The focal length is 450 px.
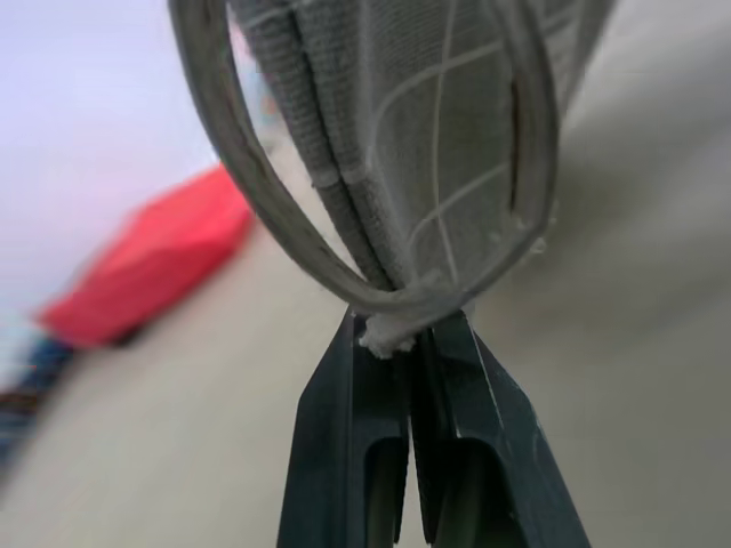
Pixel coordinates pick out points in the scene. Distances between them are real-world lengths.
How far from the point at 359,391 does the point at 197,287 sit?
1.142ft

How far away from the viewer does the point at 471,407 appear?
6.0cm

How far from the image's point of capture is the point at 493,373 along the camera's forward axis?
0.066 metres

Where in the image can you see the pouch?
(424, 136)

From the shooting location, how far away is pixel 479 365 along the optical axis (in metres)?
0.066

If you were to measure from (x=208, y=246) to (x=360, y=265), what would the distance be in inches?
12.84

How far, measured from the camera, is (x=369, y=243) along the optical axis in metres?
0.063

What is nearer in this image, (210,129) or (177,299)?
(210,129)

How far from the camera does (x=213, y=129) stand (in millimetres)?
55

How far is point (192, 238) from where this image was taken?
0.363m

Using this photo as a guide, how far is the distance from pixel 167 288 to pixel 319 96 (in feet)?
1.139

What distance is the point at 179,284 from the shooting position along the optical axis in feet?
1.201

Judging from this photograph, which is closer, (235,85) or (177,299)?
(235,85)

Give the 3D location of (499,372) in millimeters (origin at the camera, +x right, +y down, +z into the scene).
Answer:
(20, 14, 66)

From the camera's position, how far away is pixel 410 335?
0.218ft

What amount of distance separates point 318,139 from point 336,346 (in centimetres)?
3.2

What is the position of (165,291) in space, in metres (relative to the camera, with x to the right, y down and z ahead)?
(-0.162, 0.012, 0.366)
